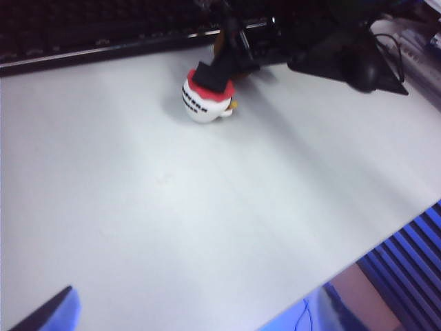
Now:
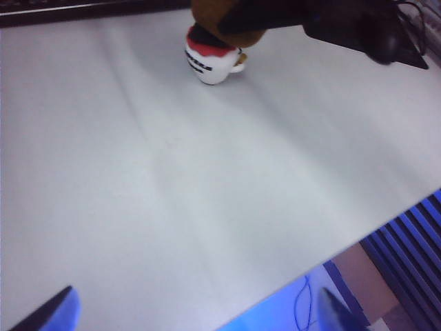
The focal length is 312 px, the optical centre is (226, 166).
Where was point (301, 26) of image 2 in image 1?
[286, 63]
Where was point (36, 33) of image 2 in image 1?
[33, 80]
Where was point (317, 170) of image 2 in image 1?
[306, 199]
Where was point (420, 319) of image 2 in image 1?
out of view
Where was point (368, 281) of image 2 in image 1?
[369, 303]
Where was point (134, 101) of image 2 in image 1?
[128, 141]
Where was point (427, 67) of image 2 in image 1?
[407, 93]
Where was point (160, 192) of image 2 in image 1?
[155, 229]
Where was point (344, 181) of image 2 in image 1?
[334, 208]
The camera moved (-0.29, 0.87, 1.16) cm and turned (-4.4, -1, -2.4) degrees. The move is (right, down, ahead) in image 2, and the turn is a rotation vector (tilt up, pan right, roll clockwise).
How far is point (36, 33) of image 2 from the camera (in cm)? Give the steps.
Match in image 1: (33, 80)
Lens distortion: small
With the camera's turn undone = (33, 80) rotated by (4.4, 1, 2.4) degrees = (40, 47)
Shift in y = 47 - 33 = 14 px
Pixels from centre = 47 - 166 = -119 px
Depth = (focal length · move down - pixels from centre · move ahead) / shift = (312 · 0.87 - (-119) · 1.16) / 14 = (271.44 - (-138.04)) / 14 = 409.48 / 14 = 29.2 cm
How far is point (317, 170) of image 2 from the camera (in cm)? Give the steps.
Match in image 1: (306, 199)
Lens distortion: small
With the camera's turn undone = (306, 199) rotated by (4.4, 1, 2.4) degrees = (310, 178)
Shift in y = 178 - 170 = 8 px, too small to triangulate
Estimated depth ≈ 31.7 cm
